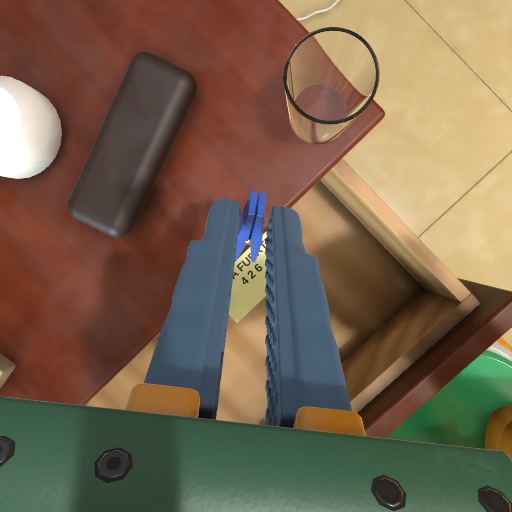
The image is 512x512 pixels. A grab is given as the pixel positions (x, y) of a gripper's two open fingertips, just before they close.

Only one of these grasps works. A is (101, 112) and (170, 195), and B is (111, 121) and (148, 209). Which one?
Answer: A

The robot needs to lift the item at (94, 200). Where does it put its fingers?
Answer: [[94, 128], [179, 170]]

